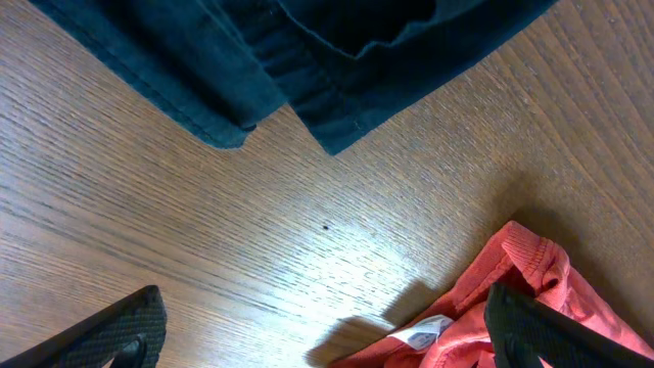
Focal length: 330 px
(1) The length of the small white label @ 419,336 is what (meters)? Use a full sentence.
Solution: Along its longest axis, the small white label @ 419,336 measures 0.033 meters.
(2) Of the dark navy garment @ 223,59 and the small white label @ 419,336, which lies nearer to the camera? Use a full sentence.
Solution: Looking at the dark navy garment @ 223,59 and the small white label @ 419,336, the camera sits closer to the dark navy garment.
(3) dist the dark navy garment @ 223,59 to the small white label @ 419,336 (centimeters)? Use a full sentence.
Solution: Measured point to point, the dark navy garment @ 223,59 and the small white label @ 419,336 are 19.1 centimeters apart.
